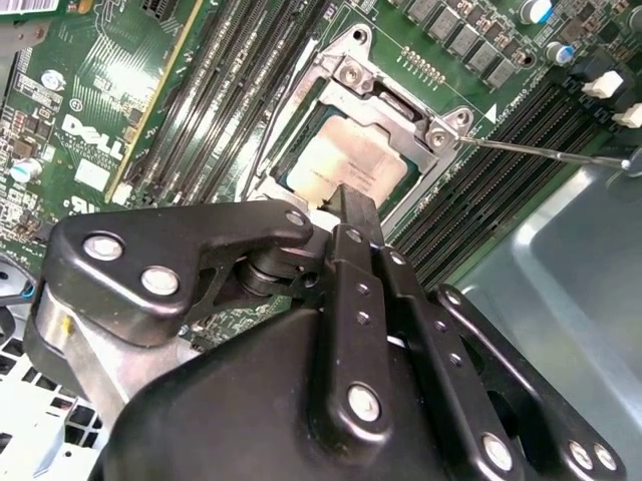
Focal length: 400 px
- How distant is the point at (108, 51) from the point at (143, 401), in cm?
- approx 15.0cm
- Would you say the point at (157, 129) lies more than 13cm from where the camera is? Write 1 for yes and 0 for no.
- 1
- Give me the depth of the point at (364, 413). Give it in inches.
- It's 2.4in away.
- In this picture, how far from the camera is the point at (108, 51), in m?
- 0.154m, roughly.
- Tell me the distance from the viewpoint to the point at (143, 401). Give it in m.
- Approximately 0.054m.
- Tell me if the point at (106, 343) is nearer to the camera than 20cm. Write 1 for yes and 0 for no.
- 1
